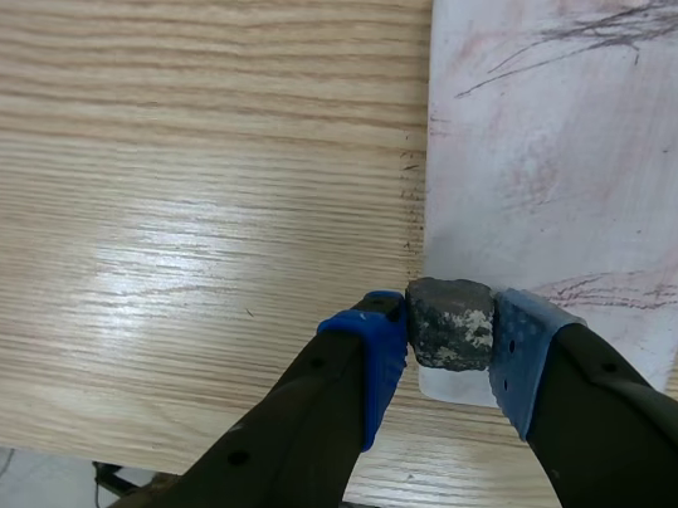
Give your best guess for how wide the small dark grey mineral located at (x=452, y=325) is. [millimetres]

around 23 mm

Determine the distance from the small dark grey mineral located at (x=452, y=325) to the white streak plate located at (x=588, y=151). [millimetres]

around 51 mm

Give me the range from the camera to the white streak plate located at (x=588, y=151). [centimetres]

around 10.0 cm

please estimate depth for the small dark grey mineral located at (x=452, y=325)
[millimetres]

around 126 mm

